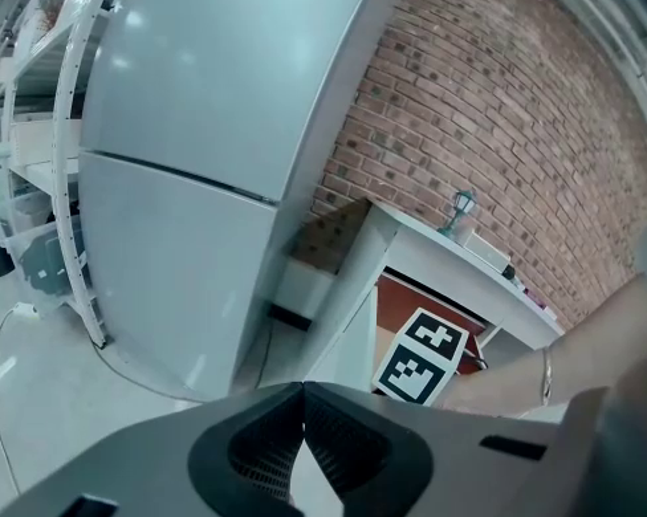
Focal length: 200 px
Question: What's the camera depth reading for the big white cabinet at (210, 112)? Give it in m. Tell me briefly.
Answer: 0.23 metres, roughly.

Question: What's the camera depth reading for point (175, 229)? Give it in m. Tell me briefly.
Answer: 0.29 metres, roughly.

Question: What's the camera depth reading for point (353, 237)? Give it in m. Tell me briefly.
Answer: 0.90 metres, roughly.

